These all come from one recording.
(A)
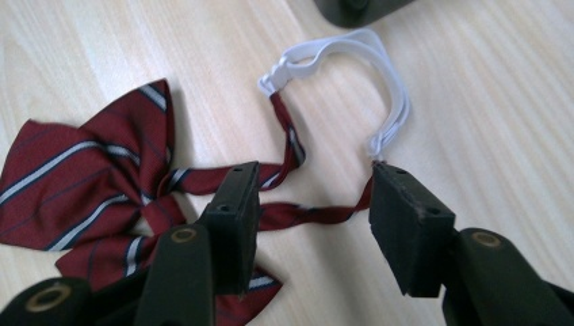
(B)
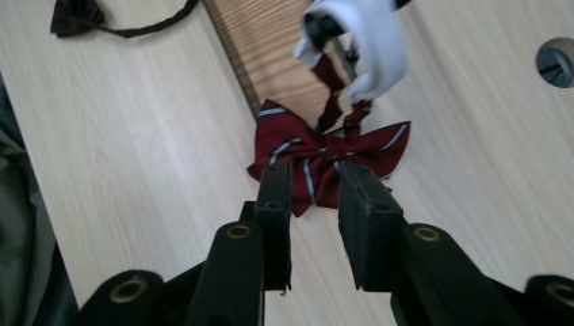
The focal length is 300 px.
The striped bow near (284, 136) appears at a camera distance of 24.8cm.
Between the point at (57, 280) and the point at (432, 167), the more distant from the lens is the point at (57, 280).
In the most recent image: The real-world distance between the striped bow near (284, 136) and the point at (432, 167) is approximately 14.2cm.
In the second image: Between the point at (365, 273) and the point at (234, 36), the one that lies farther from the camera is the point at (234, 36).
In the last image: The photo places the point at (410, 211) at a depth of 27.1cm.
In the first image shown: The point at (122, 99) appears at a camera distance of 14.9cm.
